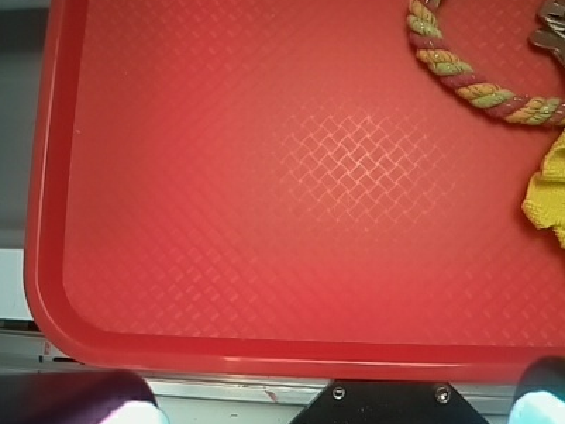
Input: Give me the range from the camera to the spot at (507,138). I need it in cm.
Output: 27.8 centimetres
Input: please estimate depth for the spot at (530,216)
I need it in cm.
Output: 25.3 centimetres
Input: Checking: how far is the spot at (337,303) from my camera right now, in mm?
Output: 276 millimetres
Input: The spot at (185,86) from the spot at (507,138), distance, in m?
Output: 0.207 metres
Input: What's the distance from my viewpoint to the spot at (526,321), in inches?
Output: 10.3 inches
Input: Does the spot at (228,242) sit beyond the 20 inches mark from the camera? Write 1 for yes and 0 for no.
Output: 0
